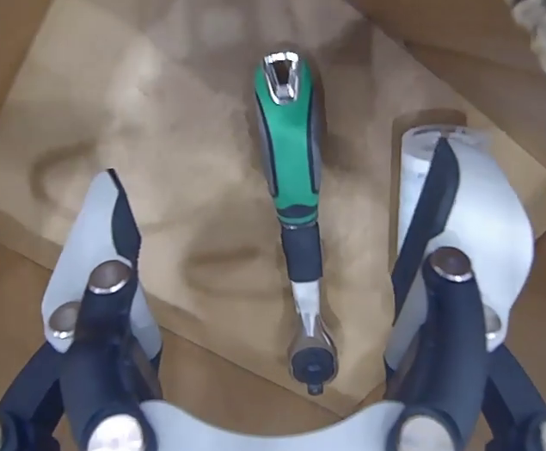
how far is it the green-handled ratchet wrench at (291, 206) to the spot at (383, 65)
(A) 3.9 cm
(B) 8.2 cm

(B)

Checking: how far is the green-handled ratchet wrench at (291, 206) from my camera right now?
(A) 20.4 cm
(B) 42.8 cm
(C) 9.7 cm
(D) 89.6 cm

(A)

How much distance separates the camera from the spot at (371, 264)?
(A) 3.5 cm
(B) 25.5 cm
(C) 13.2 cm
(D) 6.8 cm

(B)

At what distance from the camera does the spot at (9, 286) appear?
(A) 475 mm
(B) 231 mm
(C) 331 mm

(B)

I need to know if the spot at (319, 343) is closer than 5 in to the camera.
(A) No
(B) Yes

(A)

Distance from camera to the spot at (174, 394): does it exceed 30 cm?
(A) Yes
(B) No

(B)

